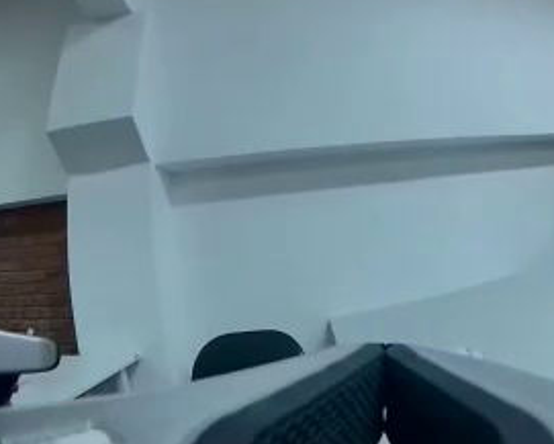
From this vantage point, how far off is point <266, 344>? Reply in plain English.
From where the picture was taken, point <266, 344> is about 3.7 feet away.
From this vantage point, how far off is point <338, 271>? Reply in plain English.
From where the picture was taken, point <338, 271> is about 4.3 feet away.
From this vantage point, how far off is point <340, 66>? Reply in plain English.
From where the picture was taken, point <340, 66> is about 4.2 feet away.
From this vantage point, how far off is point <481, 305>? Reply in plain English.
From where the picture was taken, point <481, 305> is about 3.0 feet away.
From this vantage point, how far off is point <371, 320>? Reply in plain English.
From where the picture was taken, point <371, 320> is about 3.7 feet away.
